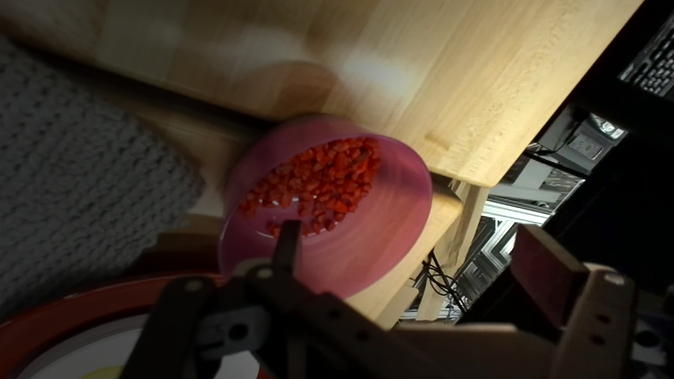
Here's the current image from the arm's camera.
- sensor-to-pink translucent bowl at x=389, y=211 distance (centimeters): 25.5
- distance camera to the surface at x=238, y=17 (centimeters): 17.0
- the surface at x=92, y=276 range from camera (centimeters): 20.3
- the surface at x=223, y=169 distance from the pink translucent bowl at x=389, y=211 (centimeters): 10.9
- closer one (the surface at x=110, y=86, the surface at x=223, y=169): surface at x=110, y=86
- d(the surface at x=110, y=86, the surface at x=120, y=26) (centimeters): 2.9
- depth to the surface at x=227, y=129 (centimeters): 20.0
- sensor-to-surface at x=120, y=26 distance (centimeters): 15.6
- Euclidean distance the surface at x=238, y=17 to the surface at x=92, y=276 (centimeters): 15.1
